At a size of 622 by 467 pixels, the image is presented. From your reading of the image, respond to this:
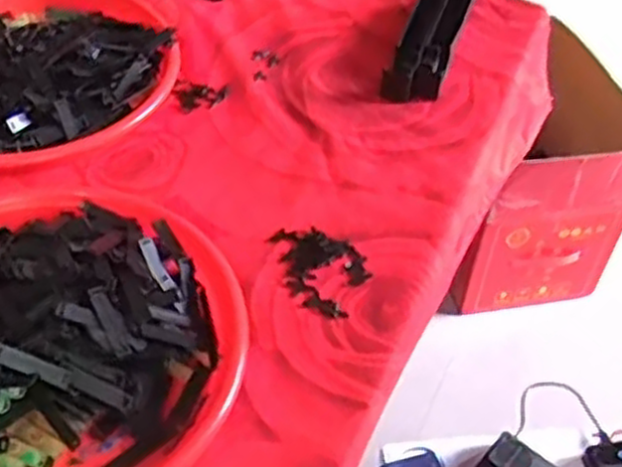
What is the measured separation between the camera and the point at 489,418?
3.794 ft

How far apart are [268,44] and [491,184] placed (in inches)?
9.89

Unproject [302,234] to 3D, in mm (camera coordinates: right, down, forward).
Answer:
(-6, 1, 570)

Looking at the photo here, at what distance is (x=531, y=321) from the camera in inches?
48.13

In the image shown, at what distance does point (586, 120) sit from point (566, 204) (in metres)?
0.175

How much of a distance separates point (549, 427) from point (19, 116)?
709mm

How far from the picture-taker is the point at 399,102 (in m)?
0.680

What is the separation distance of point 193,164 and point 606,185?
0.635 meters

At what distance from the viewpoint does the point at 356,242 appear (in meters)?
0.577

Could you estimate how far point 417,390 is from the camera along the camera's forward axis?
1.160m

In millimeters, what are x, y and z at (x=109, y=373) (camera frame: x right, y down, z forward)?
(-117, 81, 459)

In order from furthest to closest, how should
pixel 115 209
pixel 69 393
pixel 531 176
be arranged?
pixel 531 176, pixel 115 209, pixel 69 393

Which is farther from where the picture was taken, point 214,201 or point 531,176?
point 531,176

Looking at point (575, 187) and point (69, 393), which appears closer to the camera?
point (69, 393)

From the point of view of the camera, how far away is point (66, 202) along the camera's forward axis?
55.9 centimetres

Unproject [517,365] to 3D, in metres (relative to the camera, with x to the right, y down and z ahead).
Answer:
(0.314, 0.201, 1.220)

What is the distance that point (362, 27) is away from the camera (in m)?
0.733

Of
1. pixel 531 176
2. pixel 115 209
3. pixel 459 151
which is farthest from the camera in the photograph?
pixel 531 176

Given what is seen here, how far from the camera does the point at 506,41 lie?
74.0 centimetres

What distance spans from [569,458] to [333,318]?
0.554m

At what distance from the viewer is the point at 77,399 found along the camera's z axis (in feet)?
1.473

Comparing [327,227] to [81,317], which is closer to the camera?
[81,317]

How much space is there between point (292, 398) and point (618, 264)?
0.797m
